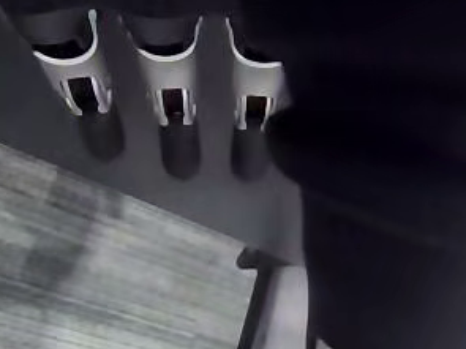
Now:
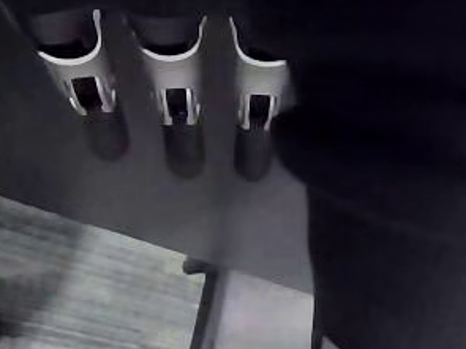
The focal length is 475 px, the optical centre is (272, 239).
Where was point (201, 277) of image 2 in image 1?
[253, 272]
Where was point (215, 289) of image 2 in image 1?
[269, 285]
